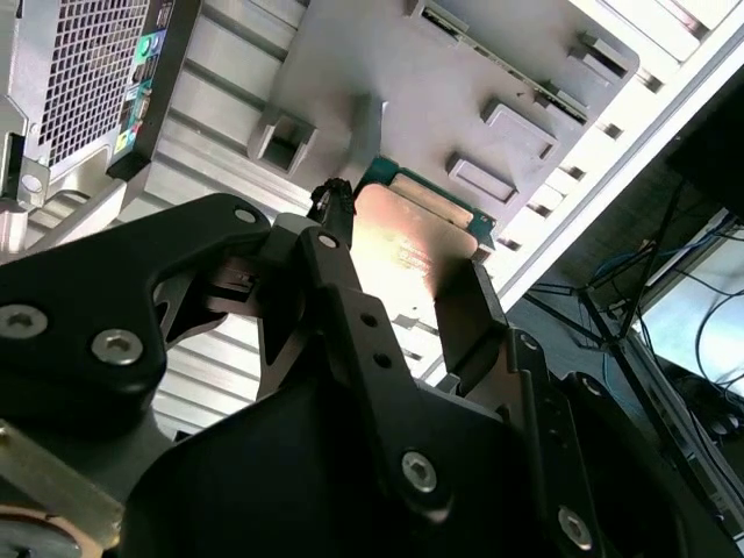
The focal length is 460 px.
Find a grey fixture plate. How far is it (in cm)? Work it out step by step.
Location: (357, 49)
Edge pixels: (285, 62), (587, 127)
Size in the image = sqrt((587 - 285)**2 + (127 - 62)**2) = 309 px
Actual size ~ 21.7 cm
Distance from the camera = focal length * actual size / size in the image = 460 * 21.7 / 309 = 32.3 cm
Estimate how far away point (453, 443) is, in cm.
8.2
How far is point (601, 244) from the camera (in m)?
1.374
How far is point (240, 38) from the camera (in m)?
0.321
